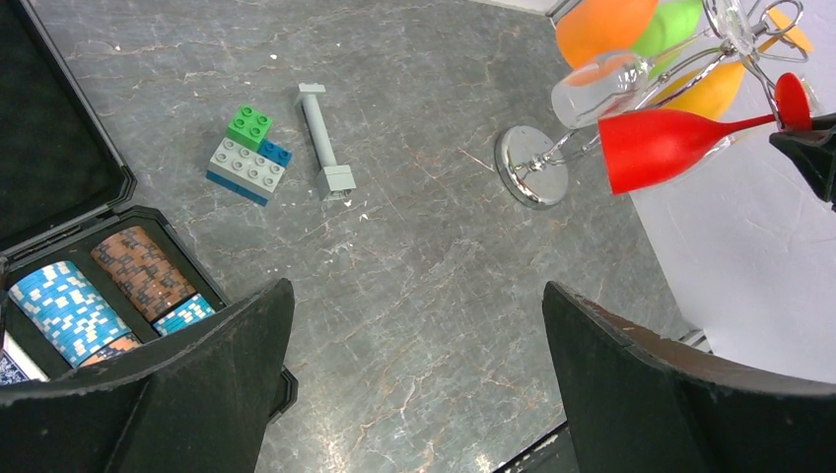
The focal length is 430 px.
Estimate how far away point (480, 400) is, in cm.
51.4
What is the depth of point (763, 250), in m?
0.720
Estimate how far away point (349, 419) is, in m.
0.427
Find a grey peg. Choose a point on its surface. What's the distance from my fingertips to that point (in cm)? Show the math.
Where the fingertips would meet: pixel (419, 291), depth ≈ 14.9 cm
Grey peg: pixel (335, 179), depth ≈ 47.0 cm
Ahead = object depth − fingertip depth = 47.0 − 14.9 = 32.1 cm
Right of the fingertips ≈ -9.6 cm
Down from the fingertips ≈ -8.3 cm
Distance = √(ahead² + right² + down²) = √(32.1² + (-9.6)² + (-8.3)²) = 34.5 cm
